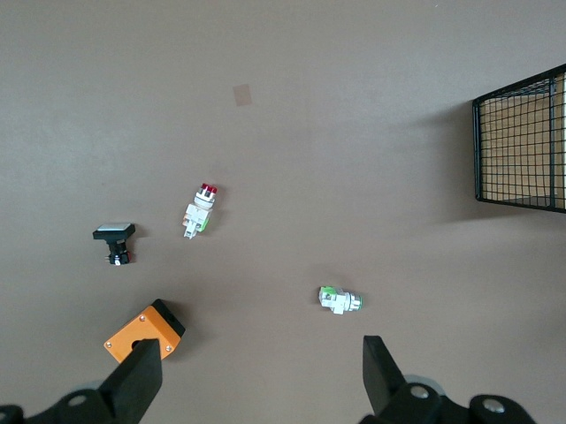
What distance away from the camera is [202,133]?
51.0 centimetres

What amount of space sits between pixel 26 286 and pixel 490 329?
2.478 ft

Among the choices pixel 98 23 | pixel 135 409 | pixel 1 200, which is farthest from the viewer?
pixel 1 200

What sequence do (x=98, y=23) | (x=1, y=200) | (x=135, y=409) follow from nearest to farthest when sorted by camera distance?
(x=135, y=409)
(x=98, y=23)
(x=1, y=200)

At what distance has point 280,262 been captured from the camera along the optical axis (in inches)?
21.33

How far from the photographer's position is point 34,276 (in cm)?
53.6

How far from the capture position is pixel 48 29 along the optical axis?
19.08 inches

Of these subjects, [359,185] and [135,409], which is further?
[359,185]

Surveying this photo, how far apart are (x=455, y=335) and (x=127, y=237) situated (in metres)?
0.55

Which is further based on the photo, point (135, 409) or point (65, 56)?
point (65, 56)

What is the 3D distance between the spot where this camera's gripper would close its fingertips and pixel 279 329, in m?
0.41

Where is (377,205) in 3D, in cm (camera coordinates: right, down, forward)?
(14.2, -1.6, 53.2)

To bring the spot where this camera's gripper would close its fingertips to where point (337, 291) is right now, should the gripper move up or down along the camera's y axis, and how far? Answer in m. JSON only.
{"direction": "down", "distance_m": 0.055}

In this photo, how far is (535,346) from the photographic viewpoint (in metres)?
0.57

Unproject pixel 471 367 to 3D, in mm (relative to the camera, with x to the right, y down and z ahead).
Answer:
(315, 258, 575)

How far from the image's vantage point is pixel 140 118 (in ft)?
1.66

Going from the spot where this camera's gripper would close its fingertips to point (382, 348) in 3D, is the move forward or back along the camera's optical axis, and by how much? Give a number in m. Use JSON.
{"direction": "back", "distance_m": 0.028}

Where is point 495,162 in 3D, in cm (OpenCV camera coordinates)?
(32.1, -8.1, 52.0)

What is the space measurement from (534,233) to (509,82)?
0.24m

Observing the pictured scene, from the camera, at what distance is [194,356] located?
56.2cm

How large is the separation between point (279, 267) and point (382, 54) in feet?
1.16

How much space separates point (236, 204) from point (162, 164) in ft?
0.41

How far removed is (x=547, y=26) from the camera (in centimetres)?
49.8

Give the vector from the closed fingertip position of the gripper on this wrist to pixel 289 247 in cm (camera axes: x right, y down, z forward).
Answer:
(1.6, -1.2, 37.4)

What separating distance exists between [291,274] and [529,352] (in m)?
0.43

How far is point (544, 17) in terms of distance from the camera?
1.629 feet

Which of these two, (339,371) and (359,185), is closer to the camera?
(359,185)
